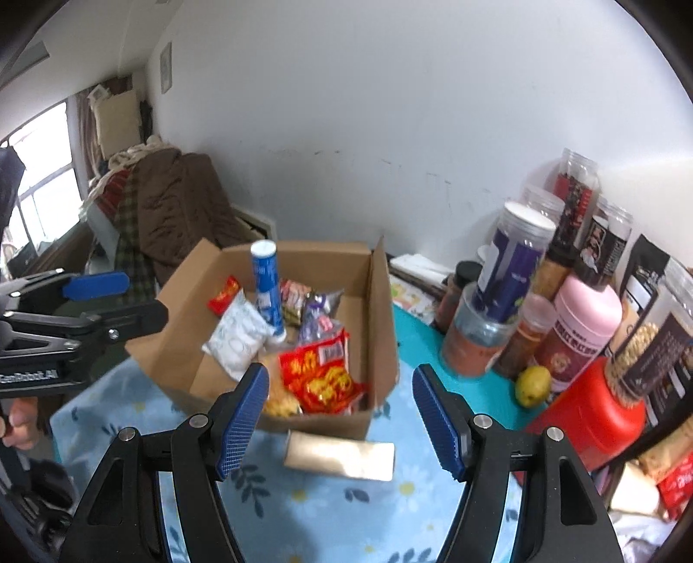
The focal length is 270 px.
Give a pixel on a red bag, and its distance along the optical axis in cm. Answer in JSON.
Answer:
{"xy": [323, 377], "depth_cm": 27.4}

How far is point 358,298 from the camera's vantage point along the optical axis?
1.400ft

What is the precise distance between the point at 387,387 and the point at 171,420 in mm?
268

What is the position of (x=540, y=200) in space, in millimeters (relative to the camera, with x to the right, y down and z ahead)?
(228, -108, 228)

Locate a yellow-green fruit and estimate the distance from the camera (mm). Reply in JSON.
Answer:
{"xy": [533, 386], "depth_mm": 259}

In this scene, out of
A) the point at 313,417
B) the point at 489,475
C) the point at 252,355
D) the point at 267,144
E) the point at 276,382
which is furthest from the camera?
the point at 267,144

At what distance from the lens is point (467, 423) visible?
2.85 inches

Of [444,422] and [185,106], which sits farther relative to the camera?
[185,106]

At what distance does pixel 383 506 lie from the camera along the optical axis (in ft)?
0.66

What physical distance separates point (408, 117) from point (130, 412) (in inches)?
25.27

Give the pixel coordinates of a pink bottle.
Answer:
[581,329]

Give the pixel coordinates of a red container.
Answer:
(594, 416)

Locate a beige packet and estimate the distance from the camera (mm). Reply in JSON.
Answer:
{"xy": [340, 455], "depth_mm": 209}

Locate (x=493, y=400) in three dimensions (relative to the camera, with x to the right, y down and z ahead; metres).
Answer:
(0.200, 0.140, 0.292)

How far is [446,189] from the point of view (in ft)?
1.38

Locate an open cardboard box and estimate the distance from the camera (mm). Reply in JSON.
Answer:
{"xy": [381, 312], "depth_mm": 269}

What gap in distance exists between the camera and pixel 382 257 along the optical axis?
12.33 inches

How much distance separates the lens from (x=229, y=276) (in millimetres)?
392

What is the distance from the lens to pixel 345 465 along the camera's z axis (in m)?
0.20

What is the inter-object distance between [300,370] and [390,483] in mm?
154

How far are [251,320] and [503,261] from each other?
28.4 cm

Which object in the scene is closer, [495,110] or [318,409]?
[318,409]

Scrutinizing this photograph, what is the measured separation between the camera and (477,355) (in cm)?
28.3
